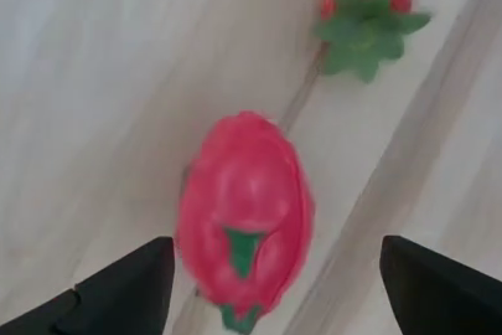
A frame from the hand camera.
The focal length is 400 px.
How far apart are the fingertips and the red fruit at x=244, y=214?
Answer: 16mm
